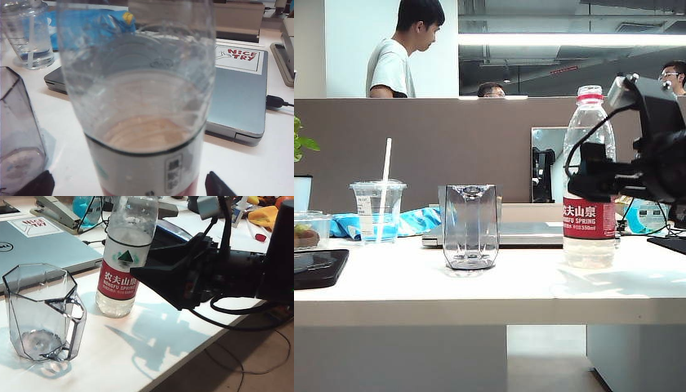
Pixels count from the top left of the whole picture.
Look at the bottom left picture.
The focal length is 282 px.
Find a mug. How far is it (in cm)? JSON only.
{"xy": [43, 313], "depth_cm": 30.3}
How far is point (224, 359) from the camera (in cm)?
154.6
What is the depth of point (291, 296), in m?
0.32
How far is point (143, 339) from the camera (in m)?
0.43
